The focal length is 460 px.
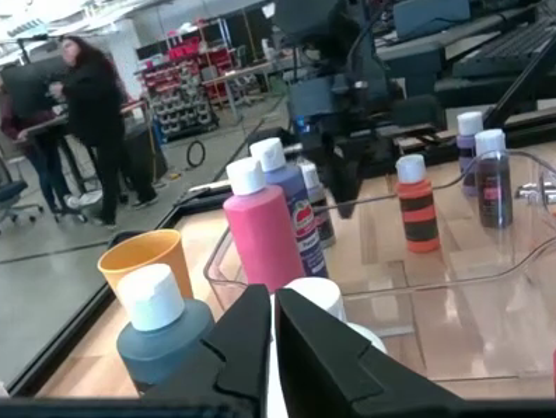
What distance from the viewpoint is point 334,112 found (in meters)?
0.42

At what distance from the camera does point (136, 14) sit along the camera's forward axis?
4334mm

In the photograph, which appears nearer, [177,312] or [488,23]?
[177,312]

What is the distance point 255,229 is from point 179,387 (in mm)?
290

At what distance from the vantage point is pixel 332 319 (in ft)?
0.28

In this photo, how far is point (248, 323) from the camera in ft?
0.27

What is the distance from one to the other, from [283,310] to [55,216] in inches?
140.44

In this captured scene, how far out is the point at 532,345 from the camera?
28.7 cm

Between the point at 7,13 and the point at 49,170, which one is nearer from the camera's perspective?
the point at 49,170

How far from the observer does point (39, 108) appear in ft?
10.65

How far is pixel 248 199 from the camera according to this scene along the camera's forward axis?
350mm

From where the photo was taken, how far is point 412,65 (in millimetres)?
1028

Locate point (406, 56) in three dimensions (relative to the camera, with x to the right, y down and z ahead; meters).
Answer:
(0.274, -0.327, 1.024)

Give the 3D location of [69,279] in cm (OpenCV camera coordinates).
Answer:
(-112.8, 38.2, 233.0)

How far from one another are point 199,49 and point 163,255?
13.708 feet

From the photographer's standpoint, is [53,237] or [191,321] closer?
[191,321]

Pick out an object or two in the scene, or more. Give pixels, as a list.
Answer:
- blue bottle [304, 208]

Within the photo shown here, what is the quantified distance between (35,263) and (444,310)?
2.86 meters
